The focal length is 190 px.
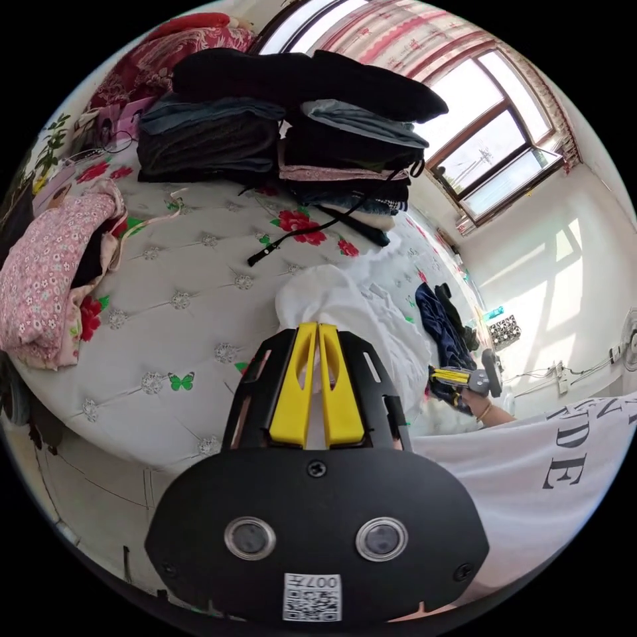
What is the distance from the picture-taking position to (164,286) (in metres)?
0.33

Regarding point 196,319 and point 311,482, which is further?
point 196,319

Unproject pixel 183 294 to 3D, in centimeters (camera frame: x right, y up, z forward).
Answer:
(-31.4, 6.8, 35.4)

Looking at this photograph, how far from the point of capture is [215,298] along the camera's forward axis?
1.293 ft

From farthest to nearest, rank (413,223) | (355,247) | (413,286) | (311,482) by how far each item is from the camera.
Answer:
(413,223), (413,286), (355,247), (311,482)

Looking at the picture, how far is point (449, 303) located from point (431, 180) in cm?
223.1

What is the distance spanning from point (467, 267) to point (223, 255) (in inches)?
140.38

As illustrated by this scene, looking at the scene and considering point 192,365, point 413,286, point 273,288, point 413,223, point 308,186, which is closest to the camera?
point 192,365

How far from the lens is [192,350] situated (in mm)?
326

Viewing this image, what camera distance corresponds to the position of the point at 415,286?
0.98 m

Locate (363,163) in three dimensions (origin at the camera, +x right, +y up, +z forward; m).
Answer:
(0.155, 0.582, 0.519)

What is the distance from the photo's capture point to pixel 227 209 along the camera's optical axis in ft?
1.68

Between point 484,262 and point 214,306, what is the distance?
3621mm

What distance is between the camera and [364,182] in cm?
58.4

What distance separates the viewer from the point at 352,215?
0.81 m

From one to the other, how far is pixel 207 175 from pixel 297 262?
0.51 metres

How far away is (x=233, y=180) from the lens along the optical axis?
0.57 m

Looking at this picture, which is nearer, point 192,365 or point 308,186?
point 192,365

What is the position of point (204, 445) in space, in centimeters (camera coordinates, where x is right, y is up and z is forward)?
(-21.8, -22.6, 26.0)

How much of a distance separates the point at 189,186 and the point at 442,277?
6.170 feet

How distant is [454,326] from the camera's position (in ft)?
3.20

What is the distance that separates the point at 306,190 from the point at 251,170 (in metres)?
0.24

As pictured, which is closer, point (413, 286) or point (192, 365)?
point (192, 365)
